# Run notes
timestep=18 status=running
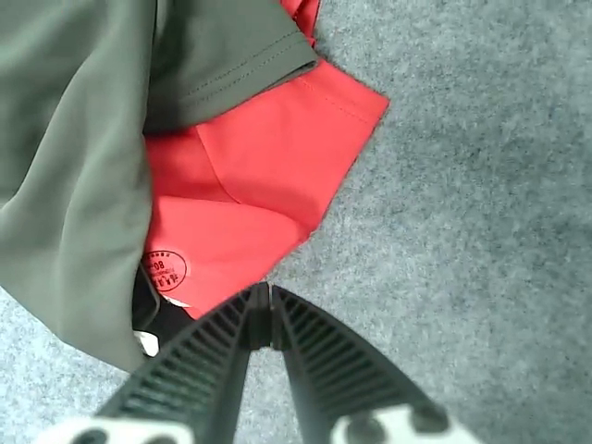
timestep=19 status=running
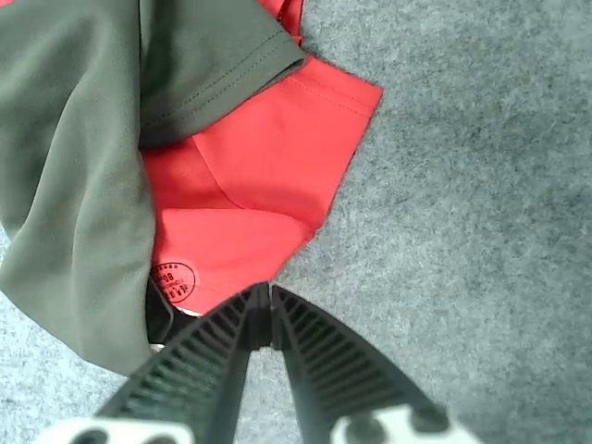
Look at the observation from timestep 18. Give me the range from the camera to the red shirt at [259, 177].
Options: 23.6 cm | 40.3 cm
23.6 cm
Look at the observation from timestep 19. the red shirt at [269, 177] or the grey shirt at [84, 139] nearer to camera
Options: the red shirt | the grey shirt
the grey shirt
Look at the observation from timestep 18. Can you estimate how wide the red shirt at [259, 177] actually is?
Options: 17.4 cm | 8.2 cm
8.2 cm
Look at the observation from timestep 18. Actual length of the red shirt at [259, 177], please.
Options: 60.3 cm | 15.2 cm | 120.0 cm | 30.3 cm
15.2 cm
